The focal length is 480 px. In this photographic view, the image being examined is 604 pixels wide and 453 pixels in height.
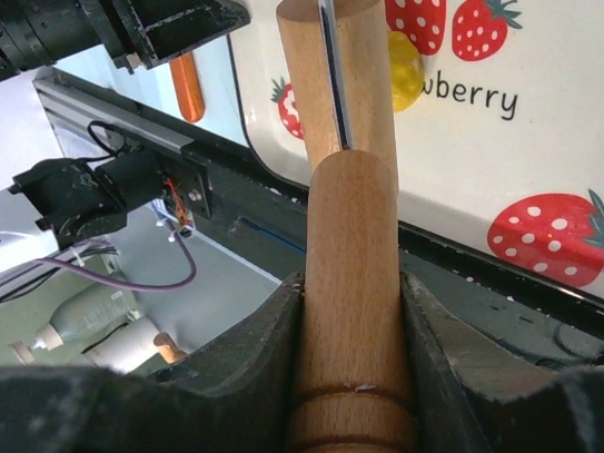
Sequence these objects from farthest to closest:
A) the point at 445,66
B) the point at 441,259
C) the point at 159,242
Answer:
1. the point at 159,242
2. the point at 441,259
3. the point at 445,66

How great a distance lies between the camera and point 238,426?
0.07 meters

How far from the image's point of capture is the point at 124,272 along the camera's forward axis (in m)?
0.95

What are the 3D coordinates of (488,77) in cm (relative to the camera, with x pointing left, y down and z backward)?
(-10.6, -8.5, -26.1)

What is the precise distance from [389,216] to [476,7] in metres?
0.17

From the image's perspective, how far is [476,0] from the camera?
24.6cm

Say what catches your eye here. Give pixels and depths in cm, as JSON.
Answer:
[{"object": "barrel", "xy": [368, 79], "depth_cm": 17.8}, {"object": "dough", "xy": [406, 68], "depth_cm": 27.8}]

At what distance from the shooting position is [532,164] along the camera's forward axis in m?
0.27

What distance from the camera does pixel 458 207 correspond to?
1.042ft

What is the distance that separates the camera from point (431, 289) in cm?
38.1

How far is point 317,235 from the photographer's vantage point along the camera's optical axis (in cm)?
13.2

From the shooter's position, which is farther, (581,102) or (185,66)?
(185,66)

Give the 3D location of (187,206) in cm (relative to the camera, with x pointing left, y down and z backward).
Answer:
(13.7, -2.4, -59.7)

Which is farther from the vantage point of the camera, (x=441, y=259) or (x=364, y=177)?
(x=441, y=259)

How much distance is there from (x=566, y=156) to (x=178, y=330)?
0.78 metres

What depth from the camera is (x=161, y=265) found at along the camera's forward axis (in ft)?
2.59

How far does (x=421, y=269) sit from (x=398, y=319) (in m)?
0.27

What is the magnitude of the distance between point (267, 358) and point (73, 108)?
28.43 inches
